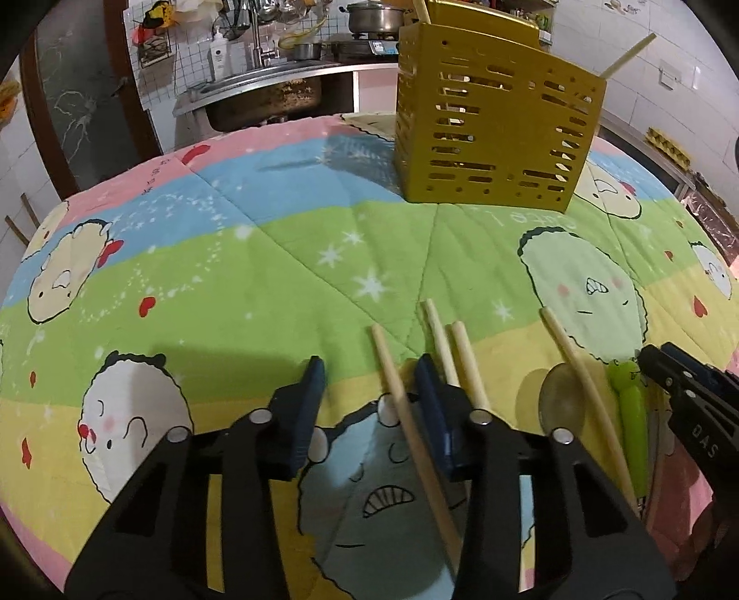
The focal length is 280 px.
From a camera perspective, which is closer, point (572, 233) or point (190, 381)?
point (190, 381)

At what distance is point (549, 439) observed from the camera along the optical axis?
0.063 metres

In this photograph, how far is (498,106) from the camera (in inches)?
5.52

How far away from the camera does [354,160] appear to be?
22.7 cm

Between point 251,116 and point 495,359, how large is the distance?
1.022 metres

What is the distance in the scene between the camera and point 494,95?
5.30 inches

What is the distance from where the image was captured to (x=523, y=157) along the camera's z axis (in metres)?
0.169

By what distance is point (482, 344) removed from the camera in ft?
0.413

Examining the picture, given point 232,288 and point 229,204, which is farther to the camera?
point 229,204

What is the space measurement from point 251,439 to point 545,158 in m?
0.240

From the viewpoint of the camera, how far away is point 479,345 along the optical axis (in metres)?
0.126

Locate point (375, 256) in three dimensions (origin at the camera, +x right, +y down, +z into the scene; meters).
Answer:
(0.004, -0.021, 0.161)

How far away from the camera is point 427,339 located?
0.427 feet

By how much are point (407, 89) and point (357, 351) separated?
0.167m

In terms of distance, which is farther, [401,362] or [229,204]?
[229,204]

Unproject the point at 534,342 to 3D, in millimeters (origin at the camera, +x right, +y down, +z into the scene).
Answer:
(83, 24, 125)

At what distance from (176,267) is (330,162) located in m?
0.150

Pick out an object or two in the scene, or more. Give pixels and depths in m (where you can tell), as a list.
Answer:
- green frog-topped utensil (628, 406)
- brown spoon (561, 402): 0.098 m
- yellow slotted caddy (494, 125): 0.152 m
